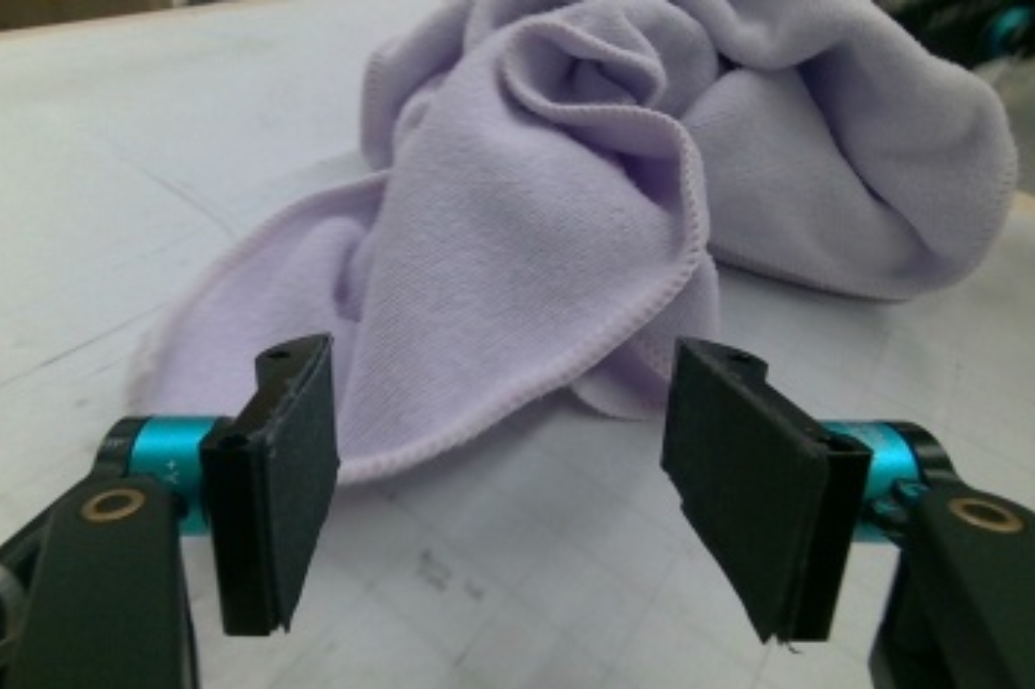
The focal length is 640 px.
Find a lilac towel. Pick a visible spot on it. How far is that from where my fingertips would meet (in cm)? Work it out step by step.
Where the fingertips would meet: at (494, 394), depth ~ 11.4 cm
Lilac towel: at (611, 139), depth ~ 16.8 cm
Forward = object depth - fingertip depth = 16.8 - 11.4 = 5.4 cm
Right of the fingertips ~ 3.6 cm
Down from the fingertips ~ -6.4 cm
Total distance = sqrt(forward**2 + right**2 + down**2) = sqrt(5.4**2 + 3.6**2 + (-6.4)**2) = 9.1 cm
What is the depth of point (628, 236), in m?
0.148
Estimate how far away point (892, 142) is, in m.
0.204
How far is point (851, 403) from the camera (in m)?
0.198
